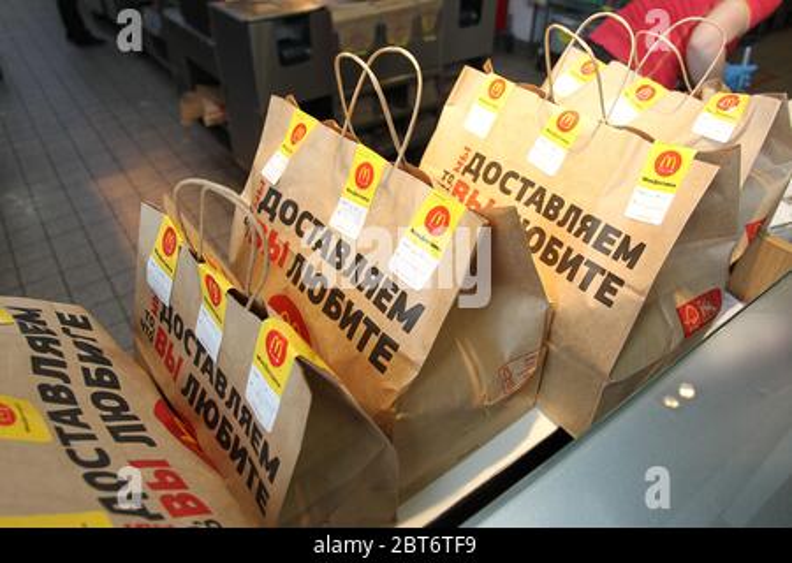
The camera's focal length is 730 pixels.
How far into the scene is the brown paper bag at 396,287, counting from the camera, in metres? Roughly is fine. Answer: About 0.78 m
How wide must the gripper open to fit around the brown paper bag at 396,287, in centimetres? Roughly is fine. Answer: About 26 cm
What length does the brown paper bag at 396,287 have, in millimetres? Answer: About 438 mm
